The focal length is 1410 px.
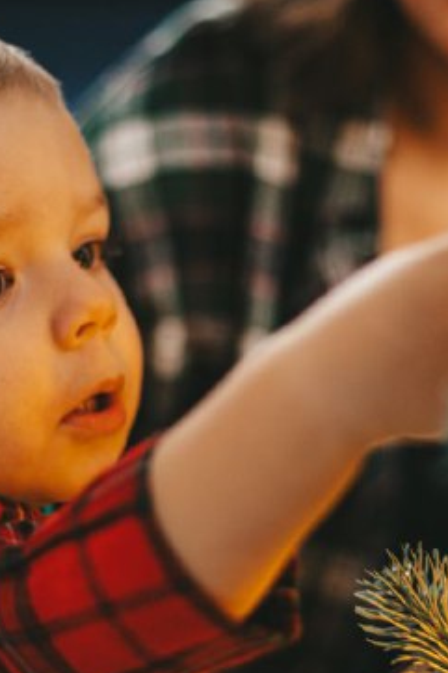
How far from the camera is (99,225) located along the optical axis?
562mm

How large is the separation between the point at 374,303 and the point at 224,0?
3.29ft

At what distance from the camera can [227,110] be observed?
1187 millimetres

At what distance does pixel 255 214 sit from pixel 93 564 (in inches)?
29.2

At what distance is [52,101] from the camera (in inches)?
22.0

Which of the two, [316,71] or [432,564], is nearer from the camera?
[432,564]

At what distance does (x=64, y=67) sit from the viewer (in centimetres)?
164

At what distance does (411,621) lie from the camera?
0.56m

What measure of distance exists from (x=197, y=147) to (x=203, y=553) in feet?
2.53

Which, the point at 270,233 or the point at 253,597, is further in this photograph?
the point at 270,233

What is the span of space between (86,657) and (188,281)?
724mm

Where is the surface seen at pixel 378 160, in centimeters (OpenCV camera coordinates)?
(13, -14, 116)

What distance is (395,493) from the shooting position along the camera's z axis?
111 cm

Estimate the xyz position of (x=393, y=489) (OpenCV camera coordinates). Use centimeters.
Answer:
(13, 12, 111)

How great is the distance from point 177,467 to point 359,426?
0.06 metres

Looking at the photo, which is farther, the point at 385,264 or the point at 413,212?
the point at 413,212

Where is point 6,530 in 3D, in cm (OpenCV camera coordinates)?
(-8, 7, 53)

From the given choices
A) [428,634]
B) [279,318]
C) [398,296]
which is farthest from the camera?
[279,318]

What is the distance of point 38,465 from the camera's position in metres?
0.54

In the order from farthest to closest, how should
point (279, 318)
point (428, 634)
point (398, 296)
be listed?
point (279, 318), point (428, 634), point (398, 296)

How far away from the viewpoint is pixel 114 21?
1865 millimetres

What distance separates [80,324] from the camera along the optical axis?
1.71 feet

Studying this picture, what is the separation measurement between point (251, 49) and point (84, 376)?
76 cm
